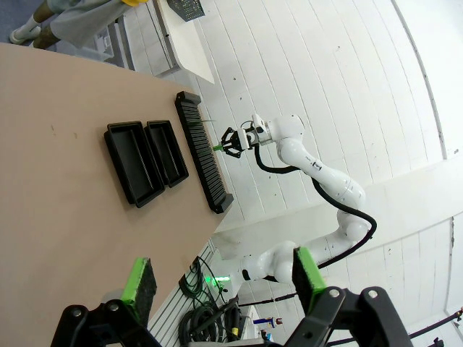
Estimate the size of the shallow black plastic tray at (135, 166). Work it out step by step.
Physical size ≈ 19.2 cm
Edge pixels: (120, 122), (148, 201)
Size in pixels = √((148 - 120)² + (201 - 122)²) = 84 px
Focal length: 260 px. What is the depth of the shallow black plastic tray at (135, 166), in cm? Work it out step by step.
Distance from the camera = focal length × physical size / size in pixels = 260 × 19.2 / 84 = 59.4 cm
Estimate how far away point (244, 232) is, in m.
2.211
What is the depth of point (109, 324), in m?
0.085
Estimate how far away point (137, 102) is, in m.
0.689
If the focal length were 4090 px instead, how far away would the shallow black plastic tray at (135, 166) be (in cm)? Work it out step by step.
Distance from the camera = focal length × physical size / size in pixels = 4090 × 19.2 / 84 = 934.9 cm
